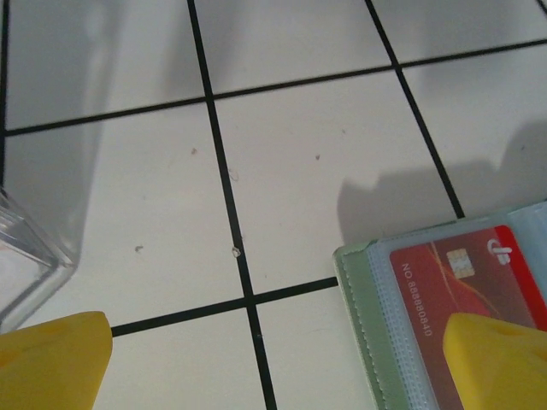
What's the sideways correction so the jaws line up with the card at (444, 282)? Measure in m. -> 0.065 m right
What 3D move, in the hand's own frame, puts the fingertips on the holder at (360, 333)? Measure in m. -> 0.032 m right / 0.029 m down / 0.025 m forward
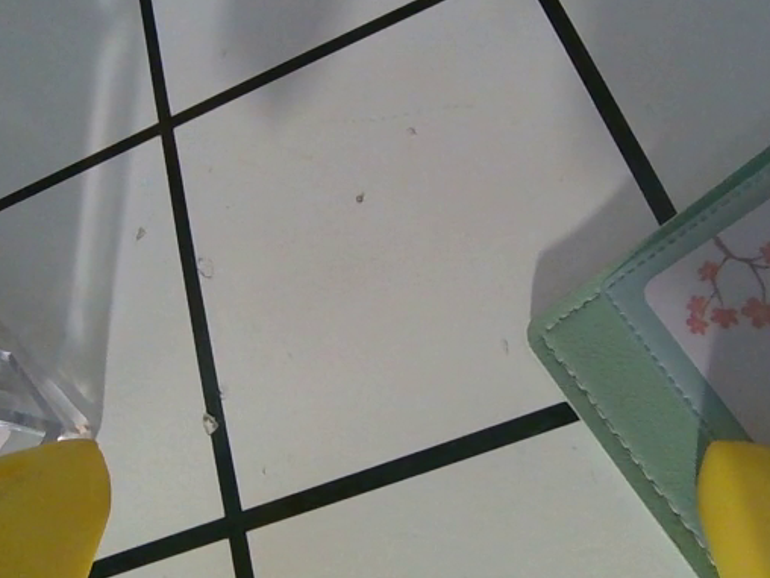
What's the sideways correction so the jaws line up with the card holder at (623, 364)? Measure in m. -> 0.040 m right
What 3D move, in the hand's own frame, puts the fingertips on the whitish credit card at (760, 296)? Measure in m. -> 0.063 m right / 0.019 m up / 0.021 m forward
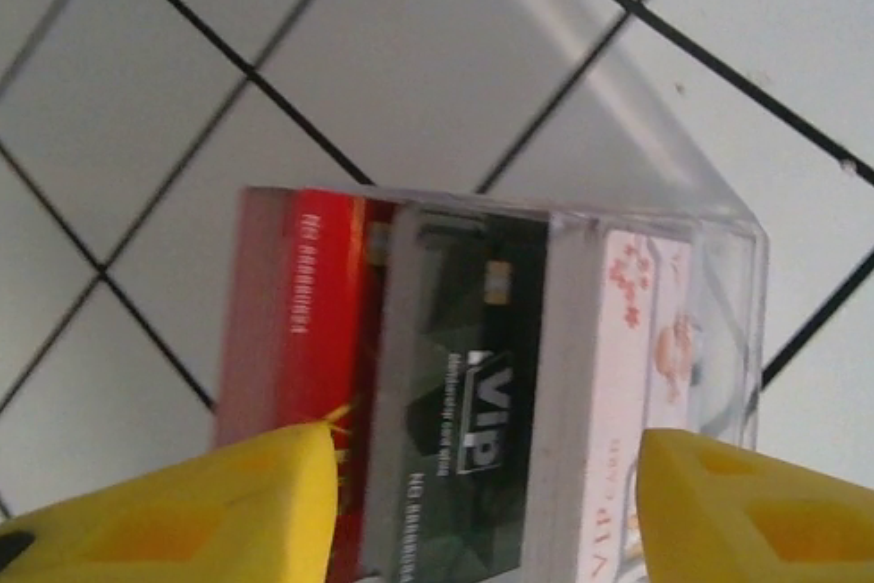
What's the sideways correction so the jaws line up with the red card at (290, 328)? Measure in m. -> 0.043 m left
